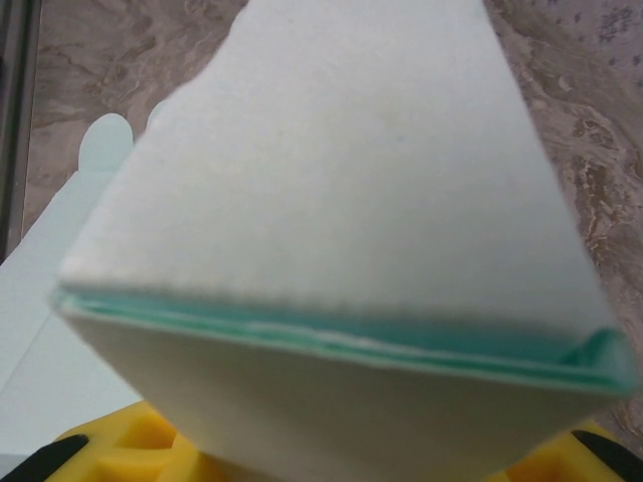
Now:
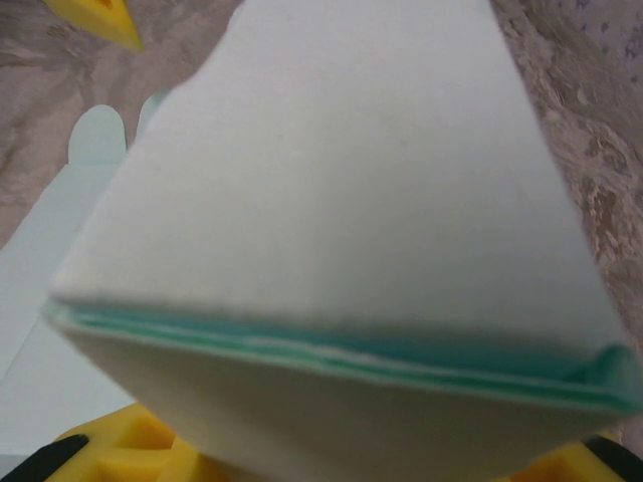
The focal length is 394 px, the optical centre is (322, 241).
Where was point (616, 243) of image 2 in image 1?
[611, 211]
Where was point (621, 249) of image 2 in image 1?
[616, 215]
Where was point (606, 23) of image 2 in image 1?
[578, 14]
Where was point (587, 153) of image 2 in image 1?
[574, 133]
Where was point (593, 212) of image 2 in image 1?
[586, 185]
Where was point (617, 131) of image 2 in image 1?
[600, 110]
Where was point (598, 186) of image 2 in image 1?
[588, 162]
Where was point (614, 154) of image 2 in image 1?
[600, 131]
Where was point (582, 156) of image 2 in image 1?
[570, 137]
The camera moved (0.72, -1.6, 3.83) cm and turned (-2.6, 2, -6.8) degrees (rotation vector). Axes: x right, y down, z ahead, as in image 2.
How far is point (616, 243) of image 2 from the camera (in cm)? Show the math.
In image 1: (611, 211)
Lens distortion: small
With the camera's turn undone = (611, 211) rotated by (2.6, -2, 6.8) degrees = (594, 227)
Parallax in x = 594 − 616 = -22 px
Pixels from centre = 594 − 322 = 272 px
Depth = (focal length × move right − pixels from centre × move ahead) ÷ parallax = (394 × 0.72 − 272 × 3.83) ÷ (-22) = (283.68 − 1041.76) ÷ (-22) = -758.08 ÷ (-22) = 34.5 cm
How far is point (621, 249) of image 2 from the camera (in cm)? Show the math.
In image 1: (616, 215)
Lens distortion: small
With the camera's turn undone = (616, 215) rotated by (2.6, -2, 6.8) degrees = (598, 231)
Parallax in x = 598 − 621 = -23 px
Pixels from centre = 598 − 322 = 276 px
Depth = (focal length × move right − pixels from centre × move ahead) ÷ parallax = (394 × 0.72 − 276 × 3.83) ÷ (-23) = (283.68 − 1057.08) ÷ (-23) = -773.4 ÷ (-23) = 33.6 cm
